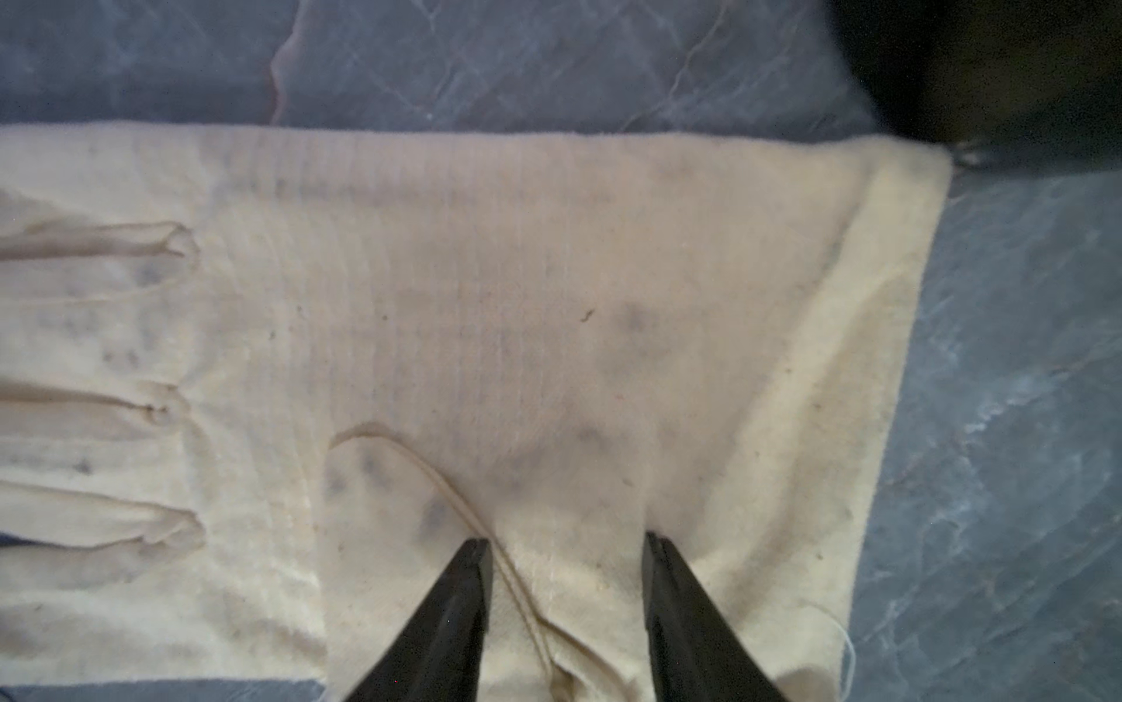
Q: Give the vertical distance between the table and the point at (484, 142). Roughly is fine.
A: around 0.00 meters
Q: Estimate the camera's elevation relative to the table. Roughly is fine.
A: around 0.09 meters
